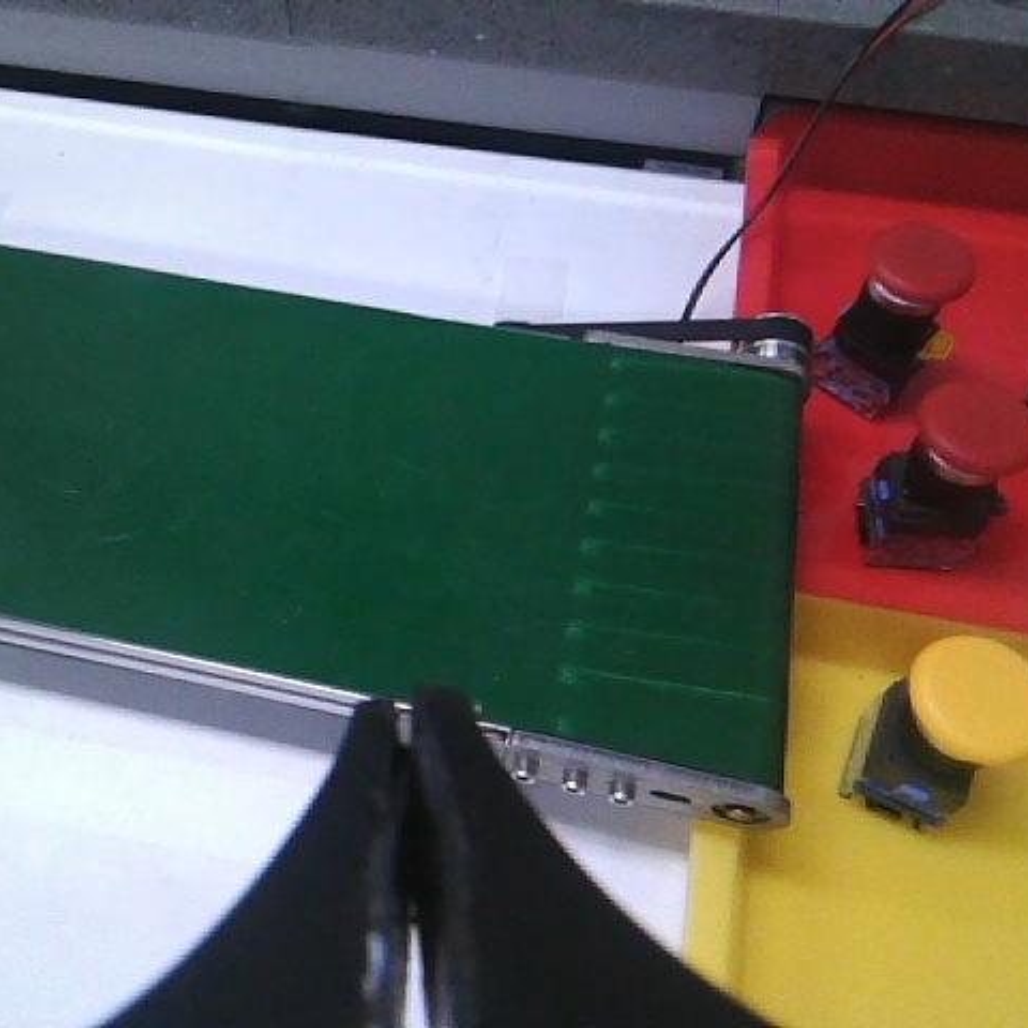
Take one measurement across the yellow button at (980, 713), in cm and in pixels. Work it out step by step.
True span ≈ 3.6 cm
Opposite edges: (980, 639), (980, 763)
Apparent span = 763 - 639 = 124 px
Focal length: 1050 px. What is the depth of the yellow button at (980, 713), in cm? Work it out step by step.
Distance = focal length × true span / apparent span = 1050 × 3.6 / 124 = 30.5 cm
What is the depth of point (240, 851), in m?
0.36
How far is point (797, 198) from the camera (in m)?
0.51
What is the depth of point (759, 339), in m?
0.38
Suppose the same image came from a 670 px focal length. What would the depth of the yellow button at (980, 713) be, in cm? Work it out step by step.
Distance = focal length × true span / apparent span = 670 × 3.6 / 124 = 19.5 cm
